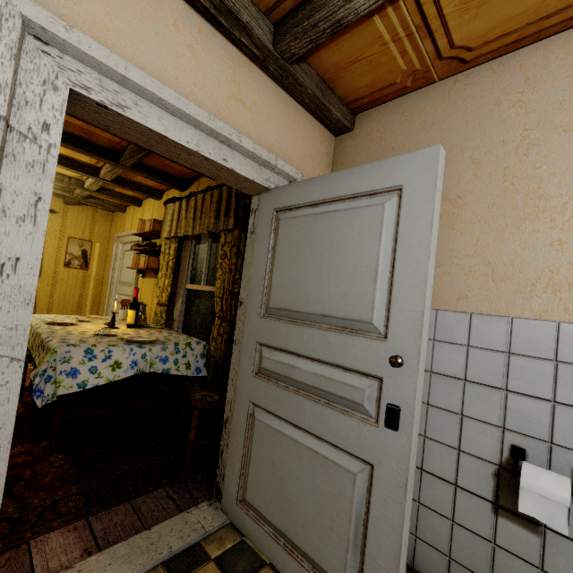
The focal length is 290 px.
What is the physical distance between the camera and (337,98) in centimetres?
208

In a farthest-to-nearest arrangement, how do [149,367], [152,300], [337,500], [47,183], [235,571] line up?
[152,300] > [149,367] > [235,571] > [337,500] > [47,183]

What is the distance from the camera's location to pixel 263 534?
1.57 meters

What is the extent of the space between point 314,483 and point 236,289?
5.87 ft

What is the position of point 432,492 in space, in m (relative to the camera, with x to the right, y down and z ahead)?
(0.82, 1.15, 1.60)

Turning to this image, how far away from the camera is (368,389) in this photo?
4.16 feet

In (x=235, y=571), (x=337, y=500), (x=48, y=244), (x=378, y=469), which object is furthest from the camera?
(x=48, y=244)

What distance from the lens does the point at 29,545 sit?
1477 mm

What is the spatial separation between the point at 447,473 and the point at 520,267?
1.16 m

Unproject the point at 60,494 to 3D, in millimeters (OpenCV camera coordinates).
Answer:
(-1443, 1328, 1828)

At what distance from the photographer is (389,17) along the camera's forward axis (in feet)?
4.86

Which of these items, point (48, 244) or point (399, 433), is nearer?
point (399, 433)

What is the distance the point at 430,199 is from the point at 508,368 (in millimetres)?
967

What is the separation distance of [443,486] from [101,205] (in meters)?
6.51

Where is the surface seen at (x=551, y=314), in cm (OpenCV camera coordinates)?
(126, 13, 135)

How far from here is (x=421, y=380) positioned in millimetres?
1159

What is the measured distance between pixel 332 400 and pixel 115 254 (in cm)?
605

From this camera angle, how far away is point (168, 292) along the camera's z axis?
12.5ft

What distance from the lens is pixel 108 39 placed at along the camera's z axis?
3.88ft

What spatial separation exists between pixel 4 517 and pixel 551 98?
12.1ft

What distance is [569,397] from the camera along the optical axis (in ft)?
4.21

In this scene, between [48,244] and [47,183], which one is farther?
[48,244]
